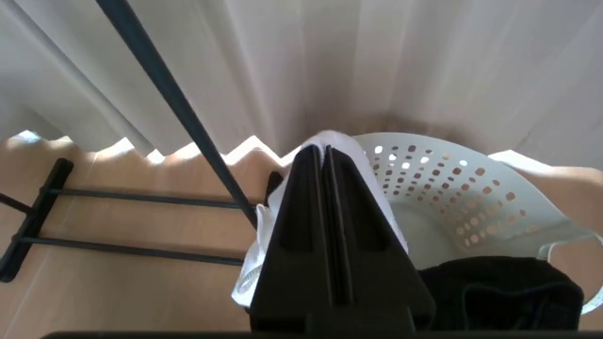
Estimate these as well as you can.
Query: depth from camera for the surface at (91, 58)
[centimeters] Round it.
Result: roughly 68 cm
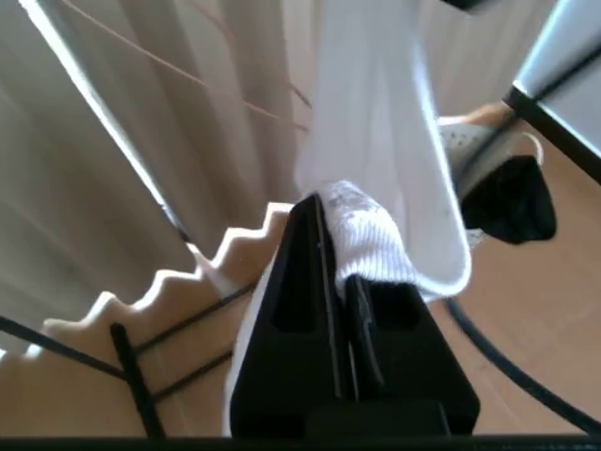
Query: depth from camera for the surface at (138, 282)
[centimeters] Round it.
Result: roughly 132 cm
